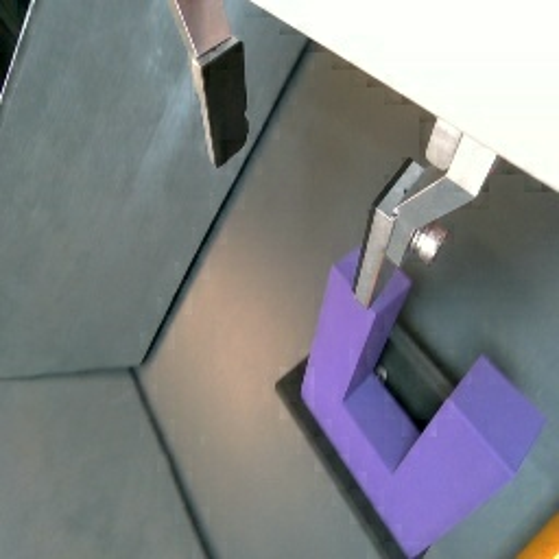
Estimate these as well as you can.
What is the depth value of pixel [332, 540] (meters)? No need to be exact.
The camera is 0.25 m from pixel [332, 540].
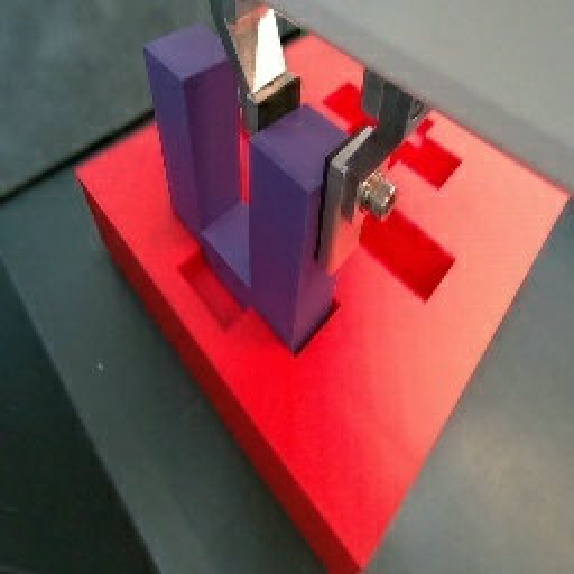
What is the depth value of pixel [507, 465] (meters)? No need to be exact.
The camera is 0.20 m from pixel [507, 465].
